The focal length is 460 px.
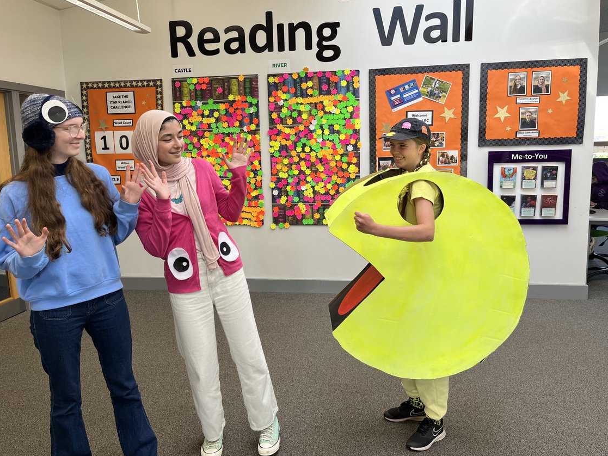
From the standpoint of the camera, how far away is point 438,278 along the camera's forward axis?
6.29 ft

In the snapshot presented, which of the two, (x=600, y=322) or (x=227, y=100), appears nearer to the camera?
(x=600, y=322)

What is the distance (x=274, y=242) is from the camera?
4687mm

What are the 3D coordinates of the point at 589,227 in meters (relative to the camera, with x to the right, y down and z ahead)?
(2.72, 0.00, 4.40)

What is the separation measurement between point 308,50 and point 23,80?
2640 millimetres

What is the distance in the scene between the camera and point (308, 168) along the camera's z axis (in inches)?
176

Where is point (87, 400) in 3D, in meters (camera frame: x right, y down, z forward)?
(-1.28, 1.02, 2.76)

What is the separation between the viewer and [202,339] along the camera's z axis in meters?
2.01

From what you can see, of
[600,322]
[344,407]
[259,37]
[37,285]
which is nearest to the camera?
[37,285]

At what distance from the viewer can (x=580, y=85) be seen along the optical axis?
3.99 m

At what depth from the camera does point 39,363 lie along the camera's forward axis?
3287 mm

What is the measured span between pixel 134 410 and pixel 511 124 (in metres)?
3.77

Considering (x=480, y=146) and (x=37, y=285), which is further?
(x=480, y=146)

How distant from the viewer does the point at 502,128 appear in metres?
4.14

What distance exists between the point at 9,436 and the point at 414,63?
4.00 meters

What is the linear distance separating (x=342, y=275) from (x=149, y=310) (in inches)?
73.3

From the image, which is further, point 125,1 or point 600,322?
point 125,1

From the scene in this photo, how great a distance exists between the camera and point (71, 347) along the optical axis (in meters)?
1.68

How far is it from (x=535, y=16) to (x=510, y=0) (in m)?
0.25

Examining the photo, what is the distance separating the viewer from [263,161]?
14.9ft

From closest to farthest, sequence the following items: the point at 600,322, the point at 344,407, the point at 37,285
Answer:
1. the point at 37,285
2. the point at 344,407
3. the point at 600,322

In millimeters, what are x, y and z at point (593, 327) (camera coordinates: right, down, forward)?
(2265, 781, 3617)

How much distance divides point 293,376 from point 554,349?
1854mm
